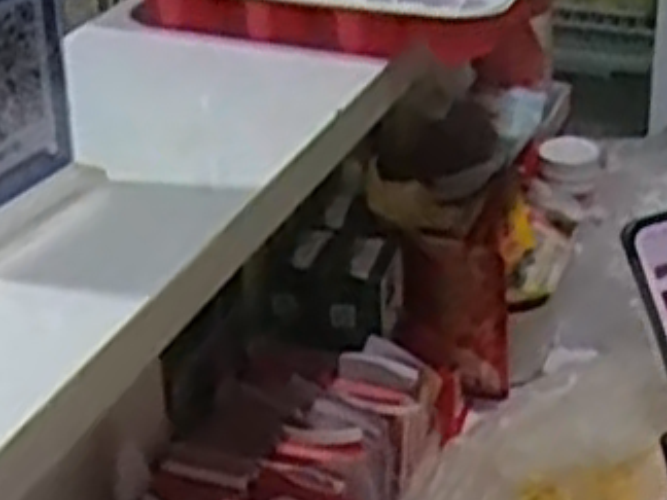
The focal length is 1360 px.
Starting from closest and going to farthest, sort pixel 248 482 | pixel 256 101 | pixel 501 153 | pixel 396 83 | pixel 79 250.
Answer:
1. pixel 79 250
2. pixel 256 101
3. pixel 248 482
4. pixel 396 83
5. pixel 501 153

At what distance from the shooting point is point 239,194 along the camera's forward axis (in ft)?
2.202

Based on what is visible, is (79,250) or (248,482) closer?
(79,250)

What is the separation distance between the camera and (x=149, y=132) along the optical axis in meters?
0.713

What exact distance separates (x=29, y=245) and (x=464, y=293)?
38.2cm

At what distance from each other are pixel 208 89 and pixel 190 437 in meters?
0.236

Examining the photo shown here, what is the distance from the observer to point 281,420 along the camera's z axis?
2.905ft

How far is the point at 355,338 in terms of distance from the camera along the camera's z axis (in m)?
0.910

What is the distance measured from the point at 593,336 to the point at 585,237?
83mm

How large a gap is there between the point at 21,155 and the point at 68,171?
35mm

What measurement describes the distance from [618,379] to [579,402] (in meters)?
0.028

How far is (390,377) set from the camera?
2.931ft

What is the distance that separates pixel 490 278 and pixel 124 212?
354 millimetres

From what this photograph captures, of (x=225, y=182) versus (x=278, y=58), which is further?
(x=278, y=58)

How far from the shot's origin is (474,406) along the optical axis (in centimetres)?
99.7

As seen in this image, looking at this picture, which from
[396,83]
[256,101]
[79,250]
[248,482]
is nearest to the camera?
[79,250]

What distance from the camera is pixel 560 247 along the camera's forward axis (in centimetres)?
107.1

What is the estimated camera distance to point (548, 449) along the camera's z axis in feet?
2.783

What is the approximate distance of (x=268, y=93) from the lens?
2.395 feet

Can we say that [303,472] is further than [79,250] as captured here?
Yes

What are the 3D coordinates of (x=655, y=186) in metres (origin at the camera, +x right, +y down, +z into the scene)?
(0.282, -0.056, 1.185)

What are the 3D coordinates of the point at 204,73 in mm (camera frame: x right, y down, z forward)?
(-72, -100, 766)

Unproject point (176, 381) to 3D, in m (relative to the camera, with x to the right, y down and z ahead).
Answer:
(-0.099, 0.083, 0.870)
